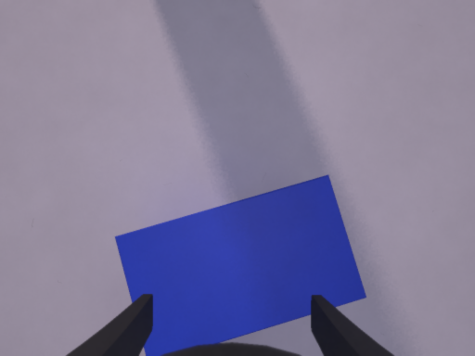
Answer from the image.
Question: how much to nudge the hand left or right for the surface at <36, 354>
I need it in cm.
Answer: 14.9 cm left

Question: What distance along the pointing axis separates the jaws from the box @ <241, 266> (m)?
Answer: 0.059 m

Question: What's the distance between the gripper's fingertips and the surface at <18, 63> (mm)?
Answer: 270 mm

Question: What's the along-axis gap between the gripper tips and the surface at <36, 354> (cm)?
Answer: 12.5 cm

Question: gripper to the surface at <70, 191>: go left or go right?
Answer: left

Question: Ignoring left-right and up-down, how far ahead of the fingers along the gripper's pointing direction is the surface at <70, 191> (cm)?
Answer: 13.4 cm

